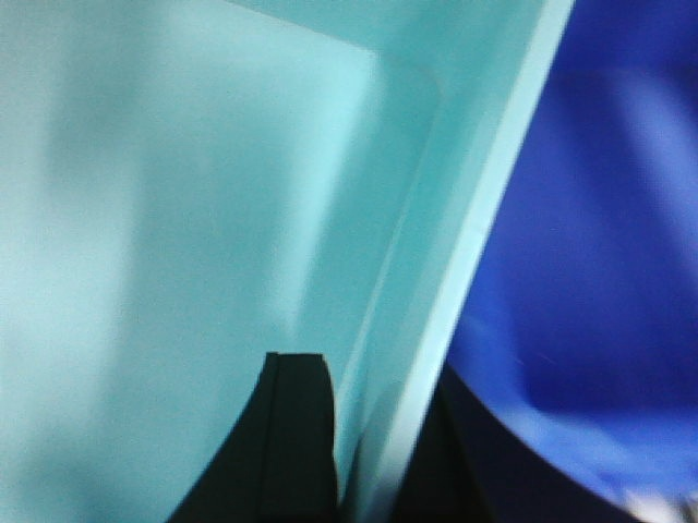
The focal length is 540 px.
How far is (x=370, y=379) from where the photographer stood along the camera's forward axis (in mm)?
131

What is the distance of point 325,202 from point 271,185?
0.80 inches

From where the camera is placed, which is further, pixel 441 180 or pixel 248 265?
pixel 248 265

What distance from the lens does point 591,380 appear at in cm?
37.8

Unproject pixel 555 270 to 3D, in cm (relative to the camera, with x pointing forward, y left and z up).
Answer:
(41.2, -15.8, -2.1)

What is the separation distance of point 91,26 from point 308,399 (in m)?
0.167

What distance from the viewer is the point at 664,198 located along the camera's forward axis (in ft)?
1.457

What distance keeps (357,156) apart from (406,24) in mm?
47

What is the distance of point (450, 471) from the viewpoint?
0.256 ft

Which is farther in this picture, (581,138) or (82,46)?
(581,138)

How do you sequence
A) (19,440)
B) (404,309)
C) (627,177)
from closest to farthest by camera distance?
1. (404,309)
2. (19,440)
3. (627,177)

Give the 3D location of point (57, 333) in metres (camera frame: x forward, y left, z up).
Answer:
(0.189, 0.101, -0.031)

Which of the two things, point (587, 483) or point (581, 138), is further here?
point (581, 138)

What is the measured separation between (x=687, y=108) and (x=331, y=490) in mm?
528

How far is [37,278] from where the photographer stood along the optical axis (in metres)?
0.189

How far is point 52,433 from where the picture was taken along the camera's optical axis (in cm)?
19.2

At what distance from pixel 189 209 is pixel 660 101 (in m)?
0.459

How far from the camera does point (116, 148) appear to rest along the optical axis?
7.60 inches

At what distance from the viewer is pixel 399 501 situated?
0.076m

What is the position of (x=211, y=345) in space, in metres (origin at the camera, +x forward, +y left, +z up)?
(0.194, 0.049, -0.037)

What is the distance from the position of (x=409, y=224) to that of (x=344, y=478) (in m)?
0.098

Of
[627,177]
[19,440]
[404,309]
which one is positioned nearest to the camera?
[404,309]

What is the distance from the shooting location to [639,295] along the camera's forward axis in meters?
0.406
